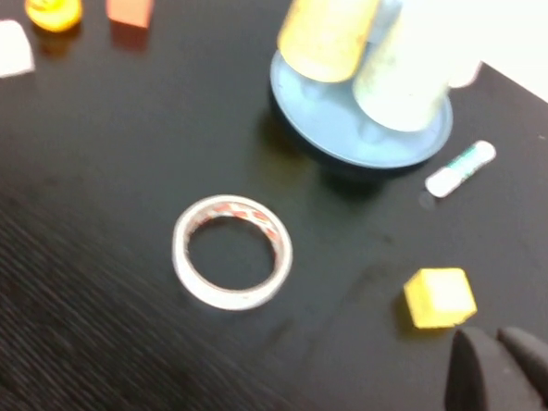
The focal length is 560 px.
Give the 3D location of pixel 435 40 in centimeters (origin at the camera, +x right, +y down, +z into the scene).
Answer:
(12.8, -13.2, 45.3)

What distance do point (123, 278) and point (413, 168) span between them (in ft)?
1.012

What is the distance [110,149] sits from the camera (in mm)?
481

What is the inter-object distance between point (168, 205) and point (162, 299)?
0.085m

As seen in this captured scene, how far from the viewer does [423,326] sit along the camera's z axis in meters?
0.473

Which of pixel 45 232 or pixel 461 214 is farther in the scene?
pixel 461 214

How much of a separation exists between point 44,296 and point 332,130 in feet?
1.025

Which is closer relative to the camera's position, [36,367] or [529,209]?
[36,367]

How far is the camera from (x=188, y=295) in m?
0.431

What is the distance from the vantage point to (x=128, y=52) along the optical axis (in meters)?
0.542

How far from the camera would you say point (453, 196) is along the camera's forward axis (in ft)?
1.852

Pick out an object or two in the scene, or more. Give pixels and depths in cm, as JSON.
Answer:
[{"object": "pale cup", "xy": [404, 73], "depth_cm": 47.4}, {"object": "yellow cube", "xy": [440, 297], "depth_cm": 45.3}, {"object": "stand", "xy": [344, 139], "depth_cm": 56.5}]

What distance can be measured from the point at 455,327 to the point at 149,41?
393 mm

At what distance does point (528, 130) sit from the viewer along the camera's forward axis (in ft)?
2.133

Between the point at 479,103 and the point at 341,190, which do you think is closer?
the point at 341,190

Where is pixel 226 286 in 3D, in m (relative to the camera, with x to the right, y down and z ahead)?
(-0.038, 0.065, 0.448)

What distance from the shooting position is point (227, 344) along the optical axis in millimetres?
420

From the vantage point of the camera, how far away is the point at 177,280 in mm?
434
